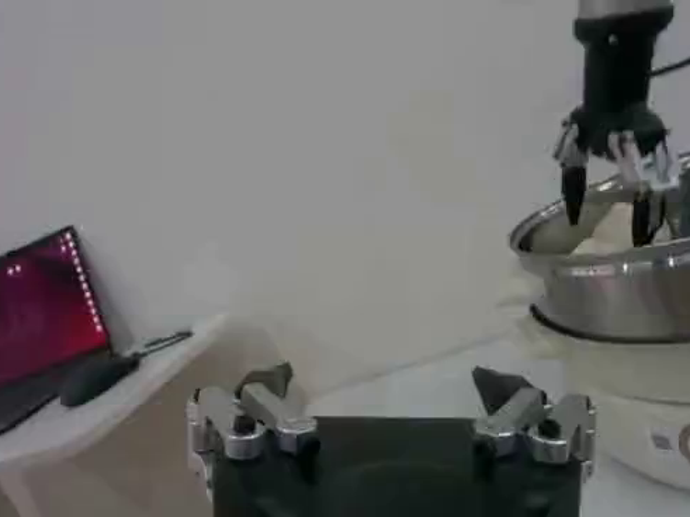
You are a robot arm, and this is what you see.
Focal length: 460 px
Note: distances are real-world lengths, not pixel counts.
[INFO] distance from the spot at pixel (619,62) to the spot at pixel (508,367): 441 mm
[INFO] range to the spot at pixel (350,118): 726 mm
[INFO] point-to-point distance the spot at pixel (510,138)–the spot at pixel (402,149): 162 mm
[INFO] the spot at pixel (510,138) distance from viewpoint: 683 mm
[INFO] the spot at pixel (350,118) → the spot at pixel (173,211) length: 352 mm
